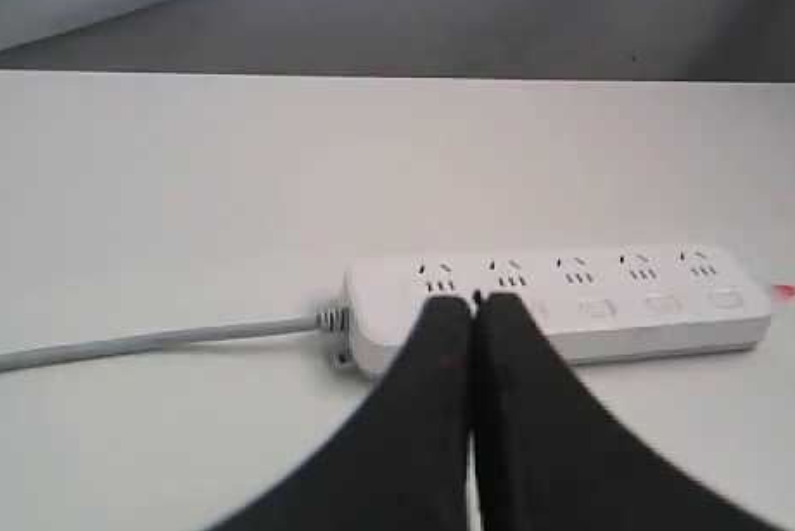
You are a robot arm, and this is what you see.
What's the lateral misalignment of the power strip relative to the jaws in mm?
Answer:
Right: 88 mm
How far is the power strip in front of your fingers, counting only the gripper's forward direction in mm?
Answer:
About 315 mm
